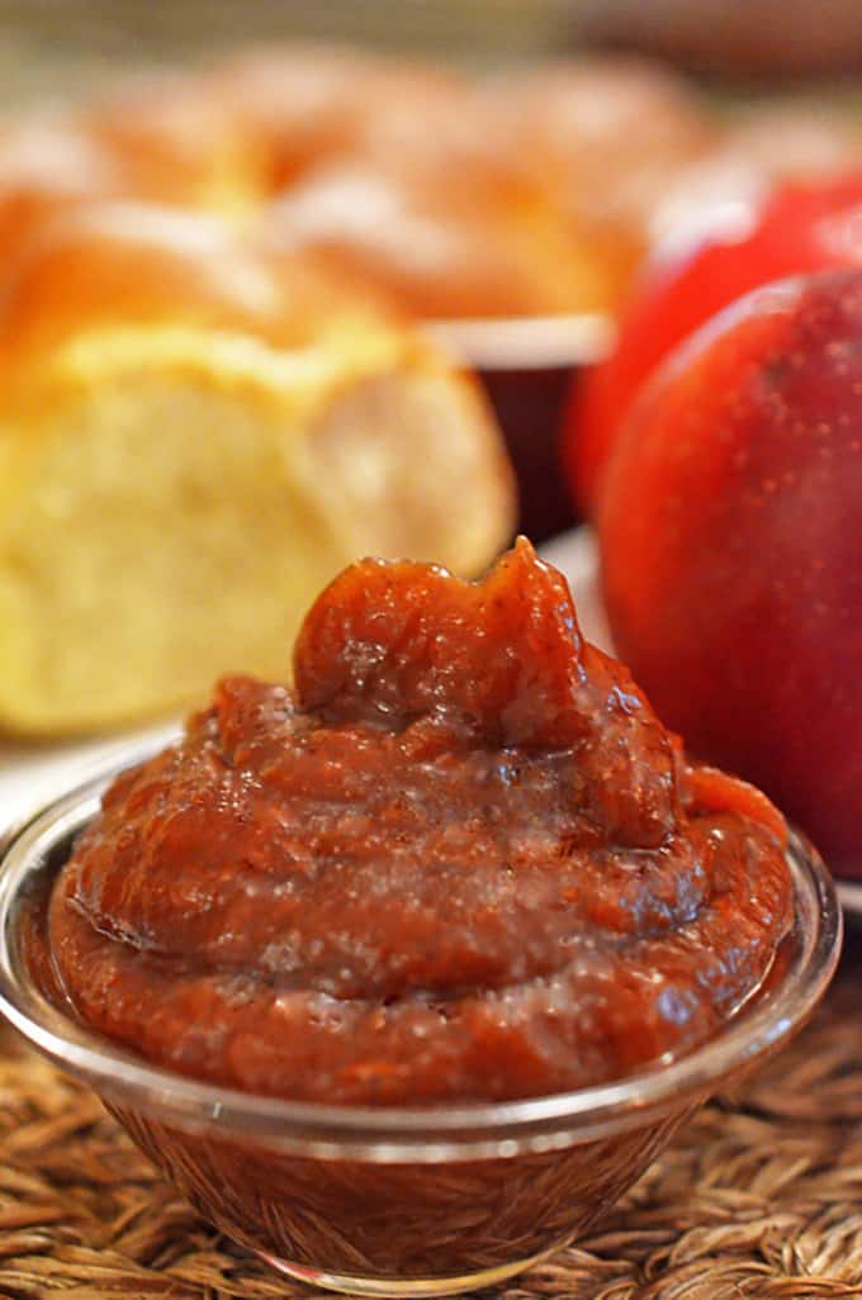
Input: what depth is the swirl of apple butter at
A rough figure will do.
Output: 213 mm
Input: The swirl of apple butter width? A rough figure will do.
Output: 64 mm
